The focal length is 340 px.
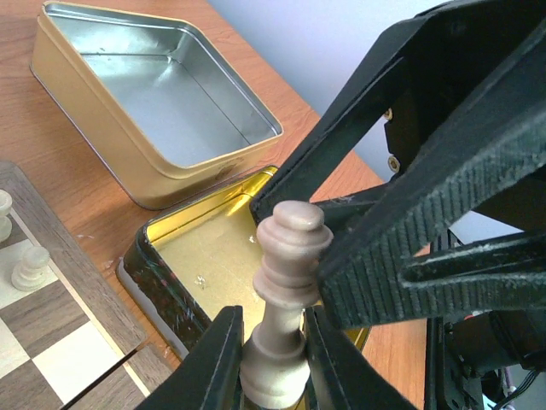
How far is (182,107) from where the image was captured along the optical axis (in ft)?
1.261

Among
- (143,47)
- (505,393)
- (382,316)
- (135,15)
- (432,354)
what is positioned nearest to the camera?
(382,316)

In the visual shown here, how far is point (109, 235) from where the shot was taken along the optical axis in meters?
0.246

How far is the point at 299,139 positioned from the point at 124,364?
40.2cm

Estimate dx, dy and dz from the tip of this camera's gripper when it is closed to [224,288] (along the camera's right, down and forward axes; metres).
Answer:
(-0.039, 0.033, 0.181)

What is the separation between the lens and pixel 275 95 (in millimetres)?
555

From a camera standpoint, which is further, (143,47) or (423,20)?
(143,47)

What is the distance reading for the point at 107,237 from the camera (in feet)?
0.800

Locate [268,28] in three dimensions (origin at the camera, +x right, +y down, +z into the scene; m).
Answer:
(-0.004, -0.350, 0.655)

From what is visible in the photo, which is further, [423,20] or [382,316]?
[423,20]

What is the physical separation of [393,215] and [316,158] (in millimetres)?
39

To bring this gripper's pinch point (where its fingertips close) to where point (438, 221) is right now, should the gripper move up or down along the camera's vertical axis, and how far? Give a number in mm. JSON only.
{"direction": "up", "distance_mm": 32}

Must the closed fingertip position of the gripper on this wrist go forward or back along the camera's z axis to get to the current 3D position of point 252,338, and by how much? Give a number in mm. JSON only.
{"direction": "back", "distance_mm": 25}

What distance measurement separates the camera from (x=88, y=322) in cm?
18.2

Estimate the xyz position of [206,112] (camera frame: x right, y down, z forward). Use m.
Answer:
(-0.077, -0.113, 0.404)

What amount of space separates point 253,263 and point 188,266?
67mm

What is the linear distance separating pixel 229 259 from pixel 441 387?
10.94 inches

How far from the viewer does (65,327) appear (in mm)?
174

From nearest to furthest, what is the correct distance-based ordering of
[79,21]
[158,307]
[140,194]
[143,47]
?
[158,307]
[140,194]
[79,21]
[143,47]

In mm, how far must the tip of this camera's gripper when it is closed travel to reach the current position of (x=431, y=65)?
90

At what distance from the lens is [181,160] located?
33.2 centimetres

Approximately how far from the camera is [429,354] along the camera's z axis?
0.397 m

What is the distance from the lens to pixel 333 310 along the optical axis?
6.2 cm

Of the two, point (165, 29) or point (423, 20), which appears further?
point (165, 29)

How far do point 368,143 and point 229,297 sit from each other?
0.503 m

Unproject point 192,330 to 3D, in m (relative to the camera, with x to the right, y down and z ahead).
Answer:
(-0.048, 0.077, 0.206)

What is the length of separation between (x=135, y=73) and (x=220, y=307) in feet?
0.901
